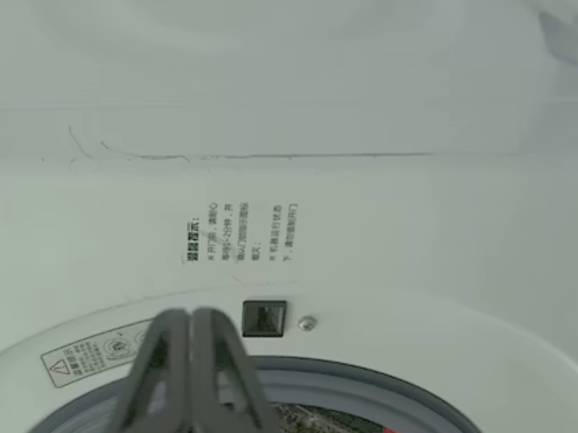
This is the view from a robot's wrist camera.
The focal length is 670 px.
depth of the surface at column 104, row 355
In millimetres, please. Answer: The distance between the lens and the surface at column 104, row 355 is 344 mm.
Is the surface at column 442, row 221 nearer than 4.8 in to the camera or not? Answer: no
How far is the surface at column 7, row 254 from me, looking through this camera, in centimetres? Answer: The estimated depth of the surface at column 7, row 254 from the camera is 28.0 cm.
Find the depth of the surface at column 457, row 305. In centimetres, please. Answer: Seen from the camera, the surface at column 457, row 305 lies at a depth of 32.7 cm.
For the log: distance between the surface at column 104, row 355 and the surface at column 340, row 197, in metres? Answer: The segment joining the surface at column 104, row 355 and the surface at column 340, row 197 has a length of 0.154 m.
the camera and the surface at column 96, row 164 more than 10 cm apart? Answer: yes
